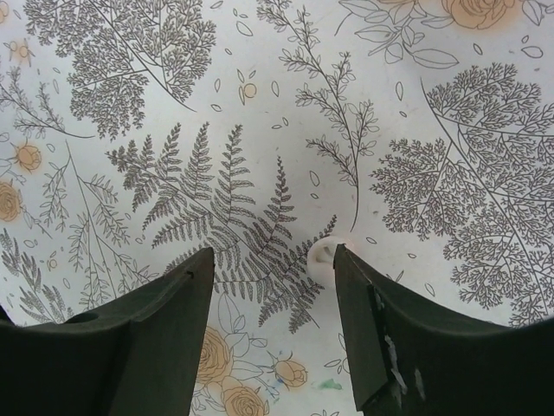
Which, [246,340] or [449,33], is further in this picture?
[246,340]

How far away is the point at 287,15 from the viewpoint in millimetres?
173

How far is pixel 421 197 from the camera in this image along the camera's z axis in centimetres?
16.7

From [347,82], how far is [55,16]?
0.608 ft

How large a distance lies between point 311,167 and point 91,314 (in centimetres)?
12.7

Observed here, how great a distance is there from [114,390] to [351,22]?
0.578 feet

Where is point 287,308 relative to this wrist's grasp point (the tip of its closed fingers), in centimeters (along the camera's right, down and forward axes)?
(0.7, 3.5, 4.3)

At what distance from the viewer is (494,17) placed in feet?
0.494

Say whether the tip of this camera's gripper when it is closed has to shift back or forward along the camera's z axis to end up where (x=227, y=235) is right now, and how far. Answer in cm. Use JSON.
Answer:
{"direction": "forward", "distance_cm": 4.7}

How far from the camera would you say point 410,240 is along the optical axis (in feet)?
0.561

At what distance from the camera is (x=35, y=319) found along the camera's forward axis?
0.242 m

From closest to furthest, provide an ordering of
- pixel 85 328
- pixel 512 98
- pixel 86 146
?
1. pixel 85 328
2. pixel 512 98
3. pixel 86 146

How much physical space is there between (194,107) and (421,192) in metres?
0.131

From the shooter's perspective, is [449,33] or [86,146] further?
[86,146]

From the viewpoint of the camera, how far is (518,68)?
0.151 m

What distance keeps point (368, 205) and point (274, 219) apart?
5.0 cm

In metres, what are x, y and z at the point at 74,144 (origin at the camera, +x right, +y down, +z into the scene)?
(-0.130, -0.043, 0.216)

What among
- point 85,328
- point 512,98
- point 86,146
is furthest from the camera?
point 86,146

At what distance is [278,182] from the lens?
0.185 meters

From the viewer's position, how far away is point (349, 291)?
0.397ft

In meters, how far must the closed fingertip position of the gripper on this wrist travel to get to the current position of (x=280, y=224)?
0.040

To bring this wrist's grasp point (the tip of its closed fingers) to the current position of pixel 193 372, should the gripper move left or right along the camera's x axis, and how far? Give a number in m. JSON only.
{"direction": "left", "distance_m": 0.027}

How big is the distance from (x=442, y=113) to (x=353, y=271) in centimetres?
9.7

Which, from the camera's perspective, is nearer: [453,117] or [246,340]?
[453,117]

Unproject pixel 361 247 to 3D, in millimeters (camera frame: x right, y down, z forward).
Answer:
(44, 19, 178)

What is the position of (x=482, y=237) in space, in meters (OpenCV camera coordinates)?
(0.099, 0.012, 0.162)

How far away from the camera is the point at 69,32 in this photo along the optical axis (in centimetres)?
20.7
